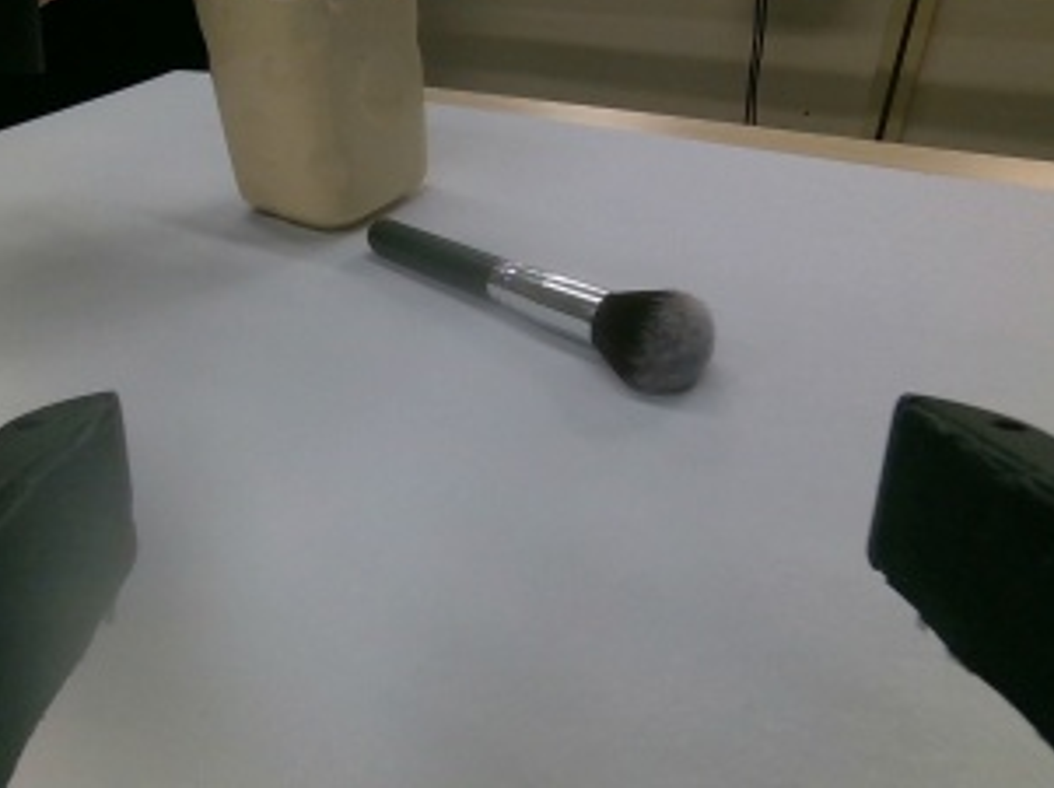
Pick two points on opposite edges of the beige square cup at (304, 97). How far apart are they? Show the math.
True span ≈ 9.7 cm
Edge pixels: (221, 114), (421, 74)
Span in the image = sqrt((421 - 221)^2 + (114 - 74)^2) = 204 px
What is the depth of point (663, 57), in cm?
145.0
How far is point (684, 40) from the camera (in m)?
1.411
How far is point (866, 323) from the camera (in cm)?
27.3
